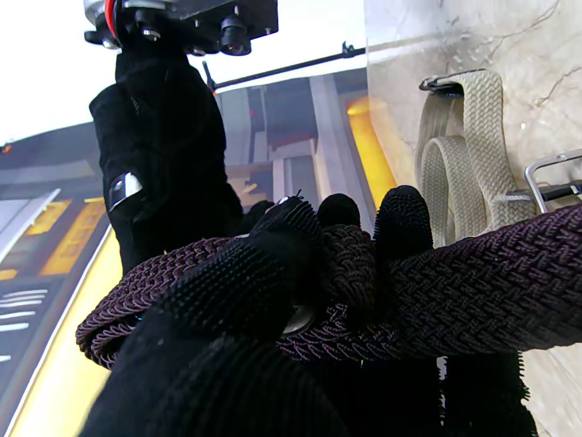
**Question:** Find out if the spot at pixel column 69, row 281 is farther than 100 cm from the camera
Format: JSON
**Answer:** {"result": false}

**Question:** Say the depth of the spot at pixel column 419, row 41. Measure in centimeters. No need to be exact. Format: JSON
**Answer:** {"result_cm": 42}

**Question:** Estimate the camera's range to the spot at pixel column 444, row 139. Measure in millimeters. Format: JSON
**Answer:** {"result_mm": 339}

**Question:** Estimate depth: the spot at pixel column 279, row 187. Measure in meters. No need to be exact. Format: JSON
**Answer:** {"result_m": 0.76}

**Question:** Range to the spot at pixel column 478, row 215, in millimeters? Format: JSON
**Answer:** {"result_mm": 313}

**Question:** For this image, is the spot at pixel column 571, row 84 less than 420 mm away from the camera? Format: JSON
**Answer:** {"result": true}

